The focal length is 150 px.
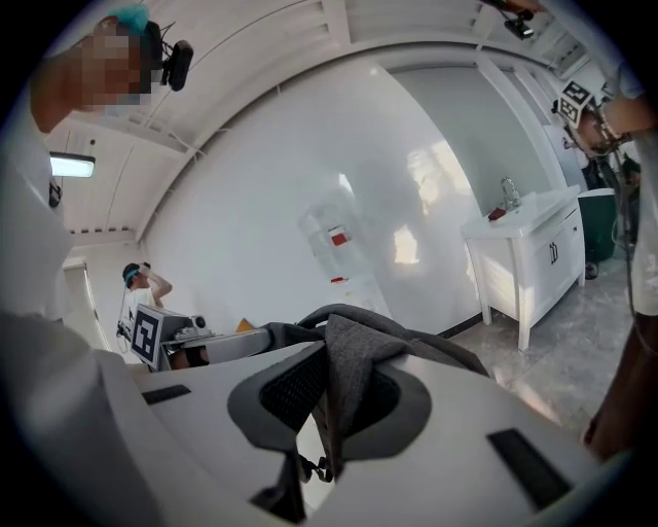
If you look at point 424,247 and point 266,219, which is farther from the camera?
point 266,219

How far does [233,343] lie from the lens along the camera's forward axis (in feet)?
0.456

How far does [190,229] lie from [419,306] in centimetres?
235.0

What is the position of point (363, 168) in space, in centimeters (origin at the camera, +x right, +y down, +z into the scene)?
(22.7, -67.5, 100.0)

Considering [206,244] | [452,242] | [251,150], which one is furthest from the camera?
[206,244]

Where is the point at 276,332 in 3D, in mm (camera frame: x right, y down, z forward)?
(-62, 79, 159)

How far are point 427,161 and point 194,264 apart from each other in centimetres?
239.5

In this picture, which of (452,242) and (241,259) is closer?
(452,242)

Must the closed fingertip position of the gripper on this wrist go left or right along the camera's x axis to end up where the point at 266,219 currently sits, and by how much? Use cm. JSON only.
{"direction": "left", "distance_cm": 51.5}

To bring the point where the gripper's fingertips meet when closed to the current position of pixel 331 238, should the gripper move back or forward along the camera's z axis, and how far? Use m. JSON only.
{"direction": "forward", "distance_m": 0.720}

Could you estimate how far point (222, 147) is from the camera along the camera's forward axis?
1.159 m

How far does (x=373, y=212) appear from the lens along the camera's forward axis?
1.030 meters

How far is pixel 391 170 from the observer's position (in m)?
0.969

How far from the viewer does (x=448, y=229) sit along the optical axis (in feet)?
3.089

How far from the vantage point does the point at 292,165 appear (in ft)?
3.537

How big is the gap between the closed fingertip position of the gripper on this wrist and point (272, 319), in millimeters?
1355

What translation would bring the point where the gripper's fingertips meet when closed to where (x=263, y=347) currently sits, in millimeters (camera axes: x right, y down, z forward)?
(-68, 41, 43)

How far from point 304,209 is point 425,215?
0.868 m

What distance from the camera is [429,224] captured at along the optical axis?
38.12 inches

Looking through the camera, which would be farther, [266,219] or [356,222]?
[266,219]

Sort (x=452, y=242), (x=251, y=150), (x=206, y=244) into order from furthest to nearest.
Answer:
(x=206, y=244), (x=251, y=150), (x=452, y=242)

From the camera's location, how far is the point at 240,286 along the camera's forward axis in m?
1.295

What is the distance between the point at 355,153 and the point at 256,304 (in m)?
1.474

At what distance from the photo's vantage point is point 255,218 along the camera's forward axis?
118.3 centimetres

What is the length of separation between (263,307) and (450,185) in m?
1.792

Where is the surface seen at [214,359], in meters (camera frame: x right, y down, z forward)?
(-0.124, 0.103, 0.124)

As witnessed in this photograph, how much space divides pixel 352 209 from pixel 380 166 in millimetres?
385
